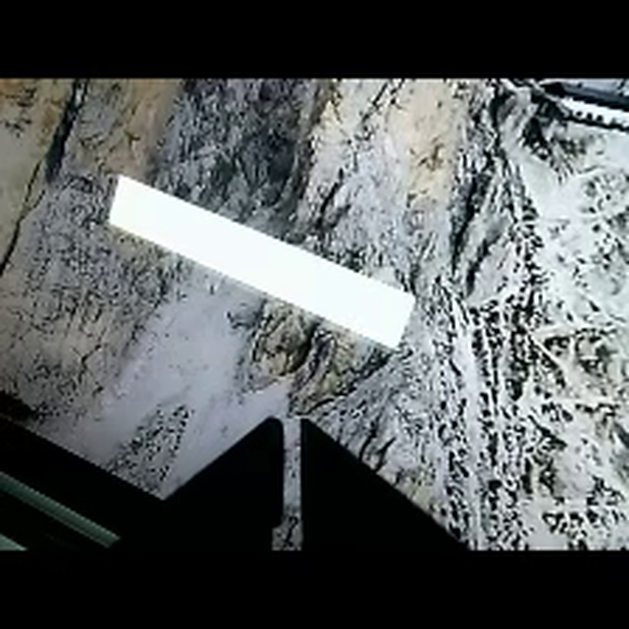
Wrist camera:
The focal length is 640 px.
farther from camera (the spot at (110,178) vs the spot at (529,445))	the spot at (110,178)
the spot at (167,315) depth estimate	419 mm
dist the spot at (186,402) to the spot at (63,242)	141 mm
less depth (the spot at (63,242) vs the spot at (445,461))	the spot at (445,461)
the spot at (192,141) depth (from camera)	396 mm
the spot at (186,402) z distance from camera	422 mm
